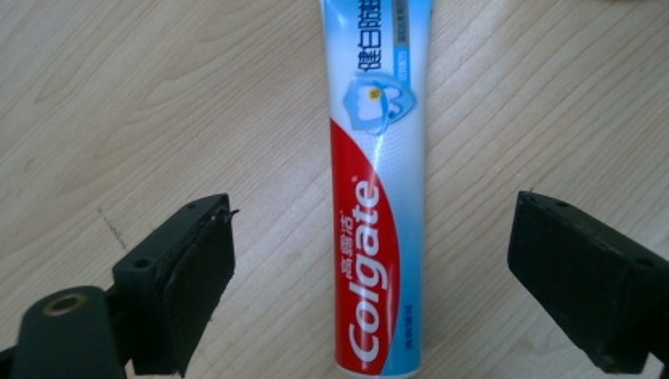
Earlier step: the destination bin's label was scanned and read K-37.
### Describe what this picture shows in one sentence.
A tube of Colgate toothpaste lies on a light wood-grain surface between two black gripper fingers.

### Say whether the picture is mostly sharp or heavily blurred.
mostly sharp

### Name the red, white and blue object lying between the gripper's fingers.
a Colgate toothpaste tube

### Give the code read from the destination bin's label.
K-37

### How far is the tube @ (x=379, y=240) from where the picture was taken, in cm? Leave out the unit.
14.1

